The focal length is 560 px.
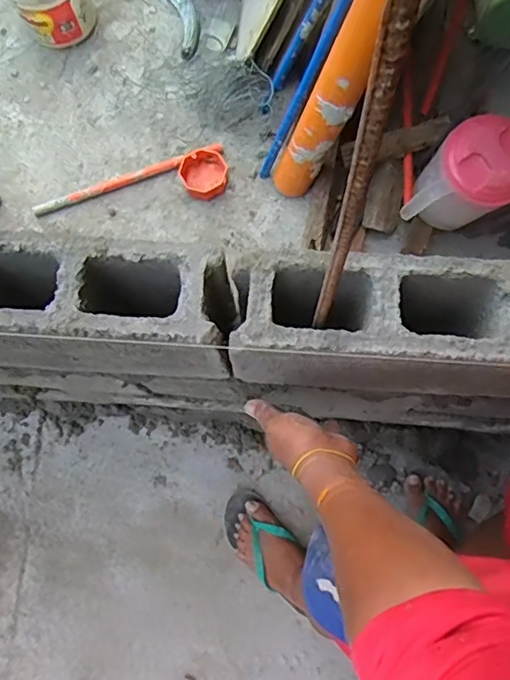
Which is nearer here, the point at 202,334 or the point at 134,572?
the point at 202,334

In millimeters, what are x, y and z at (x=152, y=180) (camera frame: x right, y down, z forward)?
(-240, -374, 1296)

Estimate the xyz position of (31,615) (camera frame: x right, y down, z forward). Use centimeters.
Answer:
(-43.6, 53.5, 111.9)

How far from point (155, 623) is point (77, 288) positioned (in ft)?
2.770

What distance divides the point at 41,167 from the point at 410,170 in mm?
863

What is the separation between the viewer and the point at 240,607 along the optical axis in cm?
111.7

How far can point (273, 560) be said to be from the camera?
1.090m

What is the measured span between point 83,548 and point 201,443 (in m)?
0.307

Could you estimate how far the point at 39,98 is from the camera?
4.537 ft

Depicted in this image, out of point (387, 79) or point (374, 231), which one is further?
point (374, 231)

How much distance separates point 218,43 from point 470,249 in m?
0.789

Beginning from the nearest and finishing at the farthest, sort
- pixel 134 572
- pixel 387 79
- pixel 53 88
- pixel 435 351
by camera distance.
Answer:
pixel 387 79, pixel 435 351, pixel 134 572, pixel 53 88

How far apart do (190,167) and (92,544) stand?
0.843 meters

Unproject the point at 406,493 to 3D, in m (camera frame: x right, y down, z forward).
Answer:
(0.300, 0.302, 1.124)

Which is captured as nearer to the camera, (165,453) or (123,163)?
(165,453)

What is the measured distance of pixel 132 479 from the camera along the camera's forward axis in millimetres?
1167

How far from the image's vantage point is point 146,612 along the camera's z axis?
1114 millimetres

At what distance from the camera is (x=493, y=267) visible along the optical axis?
0.502 meters

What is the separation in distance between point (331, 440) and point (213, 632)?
2.432 feet

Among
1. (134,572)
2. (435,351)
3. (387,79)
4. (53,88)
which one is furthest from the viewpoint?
(53,88)

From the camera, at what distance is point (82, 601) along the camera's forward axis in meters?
1.120

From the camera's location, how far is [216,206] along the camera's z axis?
129.7cm

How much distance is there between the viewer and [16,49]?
4.644 feet
